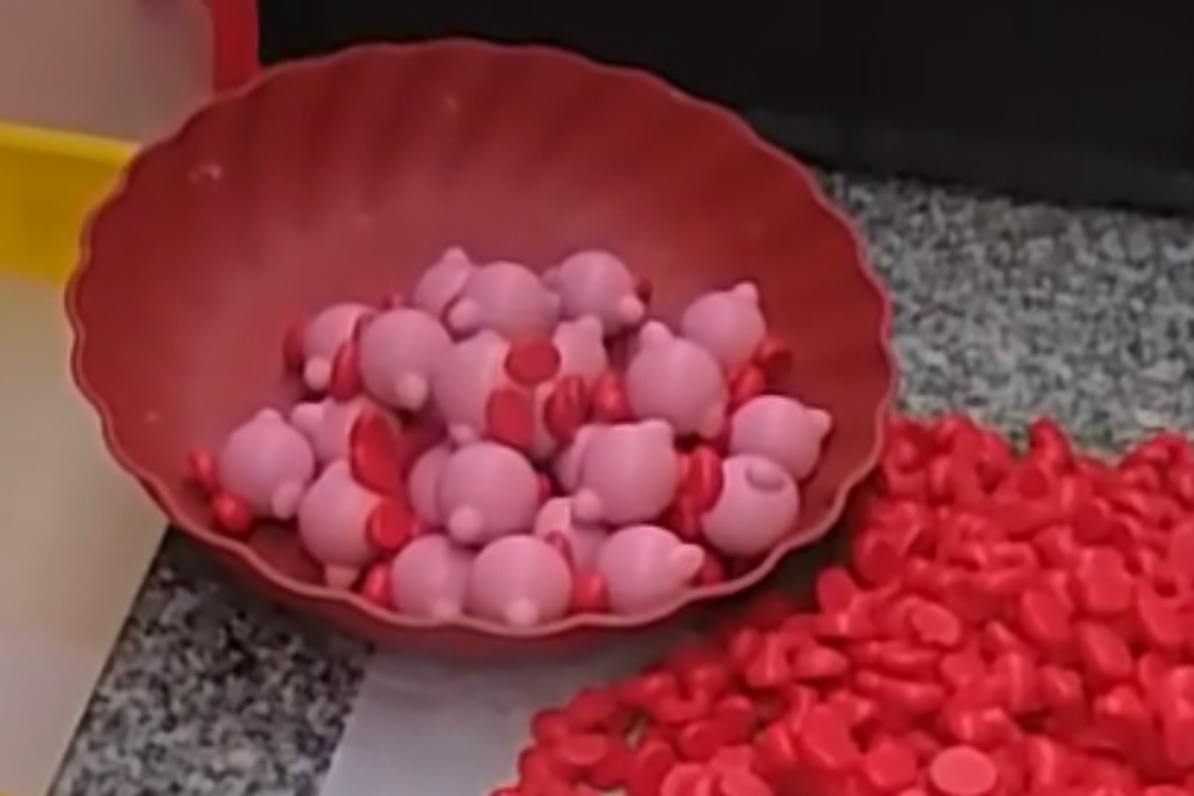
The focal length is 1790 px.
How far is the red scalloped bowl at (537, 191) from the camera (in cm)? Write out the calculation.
Edge pixels: (72, 353), (894, 358)
Actual size: about 25.9 cm
Apparent size = sqrt((894 - 72)^2 + (358 - 353)^2) = 822 px
Distance from the camera = focal length * actual size / apparent size = 1790 * 25.9 / 822 = 56.4 cm
